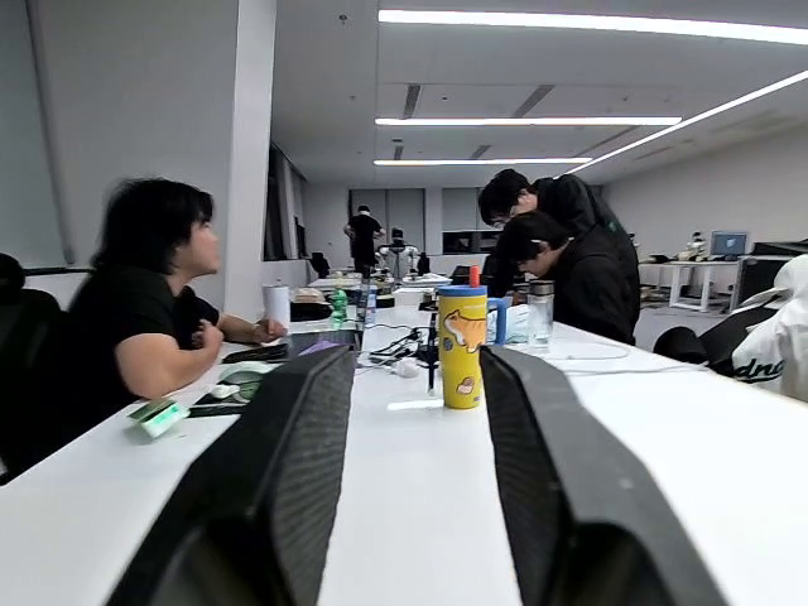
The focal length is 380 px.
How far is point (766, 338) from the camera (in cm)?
113.3
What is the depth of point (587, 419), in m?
0.063
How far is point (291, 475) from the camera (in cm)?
6.1
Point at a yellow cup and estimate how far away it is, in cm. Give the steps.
Pixel: (461, 303)
Edges: (472, 287), (472, 407)
Span in the image = 407 − 287 = 120 px
Physical span ≈ 20.5 cm
Depth = focal length × physical span / span in the image = 380 × 20.5 / 120 = 64.9 cm
